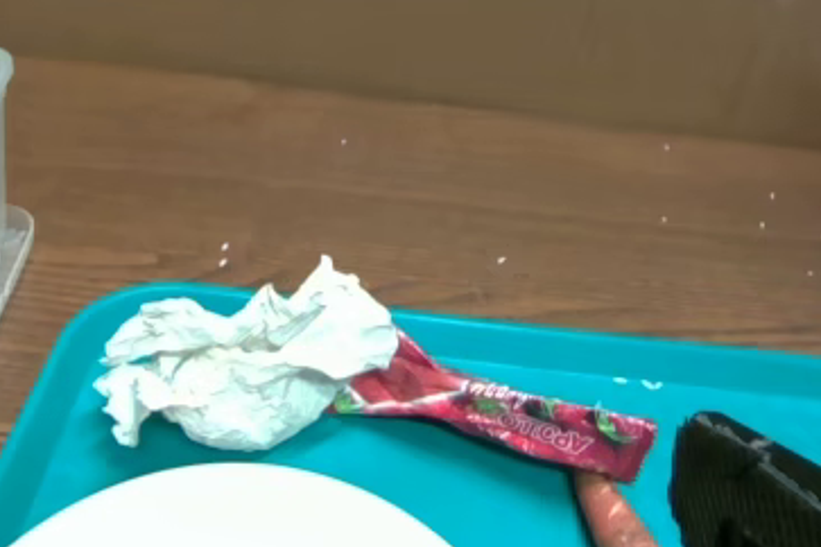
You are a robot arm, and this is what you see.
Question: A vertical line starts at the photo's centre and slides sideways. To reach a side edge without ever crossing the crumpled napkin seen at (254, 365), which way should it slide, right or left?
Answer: right

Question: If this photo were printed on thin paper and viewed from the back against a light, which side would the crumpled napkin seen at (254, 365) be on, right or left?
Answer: right

